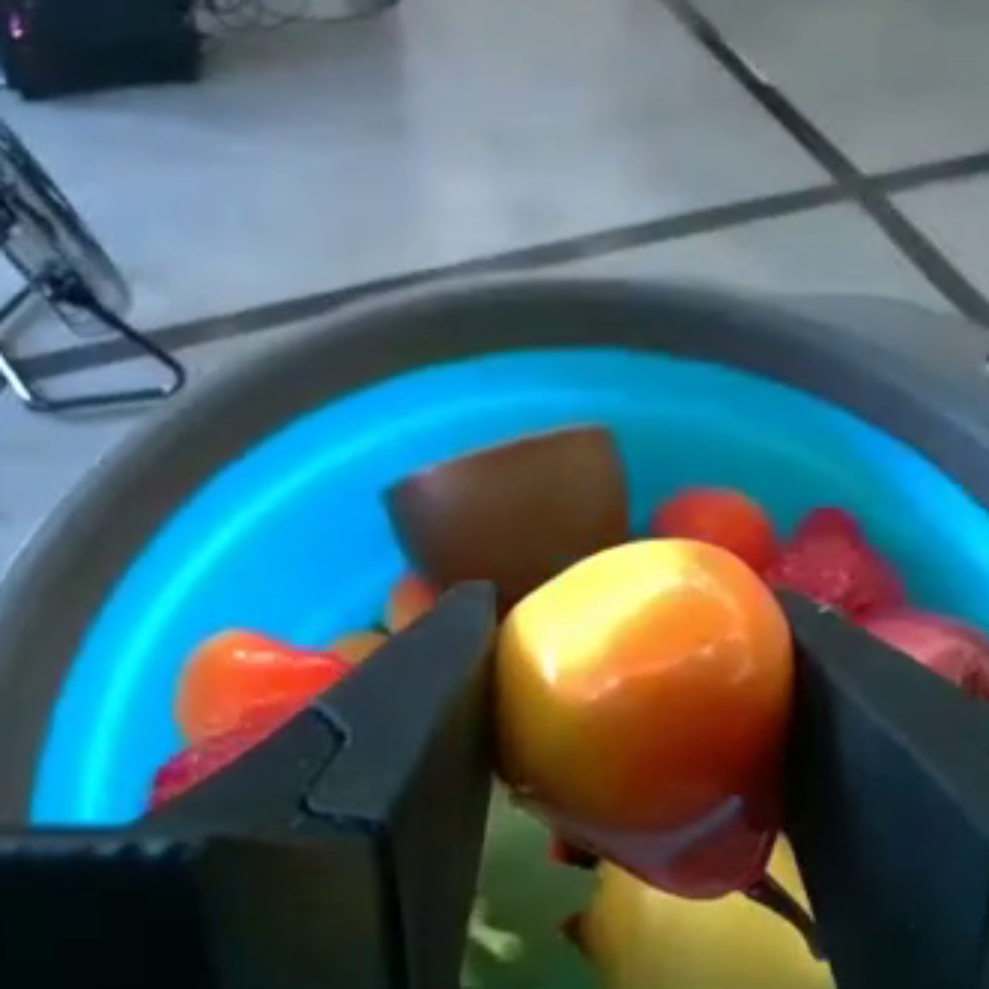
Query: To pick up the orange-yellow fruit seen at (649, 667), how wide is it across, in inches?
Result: 1.0 inches.
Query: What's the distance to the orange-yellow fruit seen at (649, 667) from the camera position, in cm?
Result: 8.3 centimeters.
